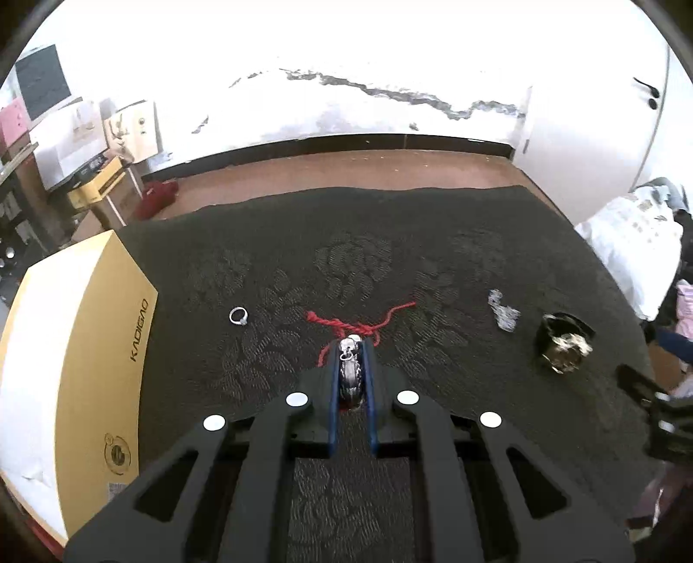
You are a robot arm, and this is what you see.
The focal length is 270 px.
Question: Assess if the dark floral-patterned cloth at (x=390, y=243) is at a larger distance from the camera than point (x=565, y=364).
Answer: Yes

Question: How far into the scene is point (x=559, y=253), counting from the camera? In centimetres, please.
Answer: About 31.1 cm from the camera.

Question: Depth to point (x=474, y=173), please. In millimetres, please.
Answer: The depth is 1313 mm.

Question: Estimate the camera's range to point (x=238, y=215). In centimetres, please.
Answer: Its depth is about 35.8 cm.

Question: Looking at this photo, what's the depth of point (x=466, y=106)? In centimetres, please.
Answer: I'd say 123.0 cm.

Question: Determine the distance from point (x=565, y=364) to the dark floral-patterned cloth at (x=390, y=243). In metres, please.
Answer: They're about 0.247 m apart.

